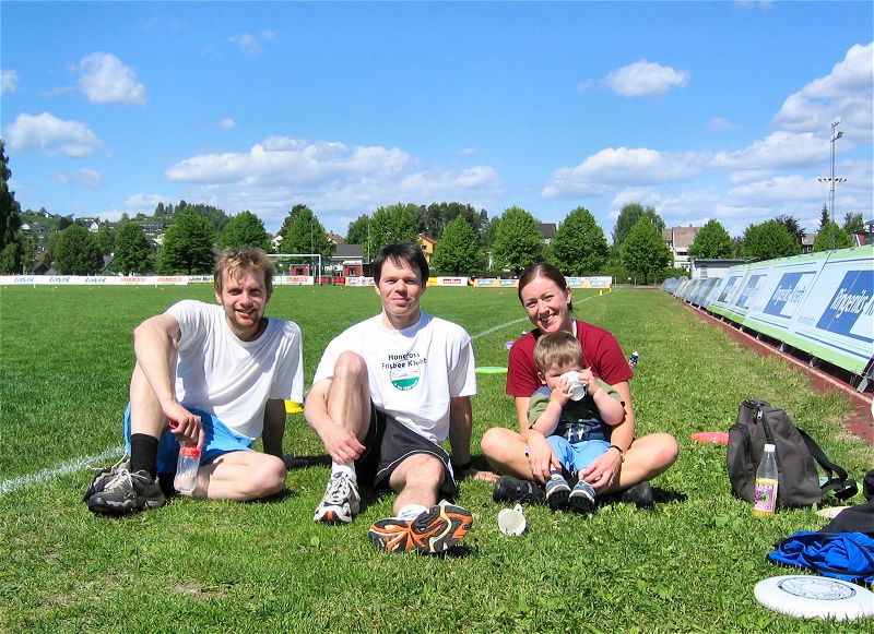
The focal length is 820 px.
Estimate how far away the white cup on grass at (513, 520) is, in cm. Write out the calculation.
Edge pixels: (517, 503), (517, 536)
True size across the line of sight ≈ 16.3 cm
Apparent size = 536 - 503 = 33 px
Depth = focal length * true size / apparent size = 820 * 16.3 / 33 = 405.0 cm
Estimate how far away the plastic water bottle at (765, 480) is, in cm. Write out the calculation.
Edge pixels: (768, 444), (764, 515)
True size across the line of sight ≈ 38.1 cm
Apparent size = sqrt((768 - 764)^2 + (515 - 444)^2) = 71 px
Depth = focal length * true size / apparent size = 820 * 38.1 / 71 = 440.0 cm
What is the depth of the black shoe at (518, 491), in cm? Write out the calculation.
Edge pixels: (492, 489), (545, 492)
True size across the line of sight ≈ 29.2 cm
Apparent size = sqrt((545 - 492)^2 + (492 - 489)^2) = 53 px
Depth = focal length * true size / apparent size = 820 * 29.2 / 53 = 451.8 cm
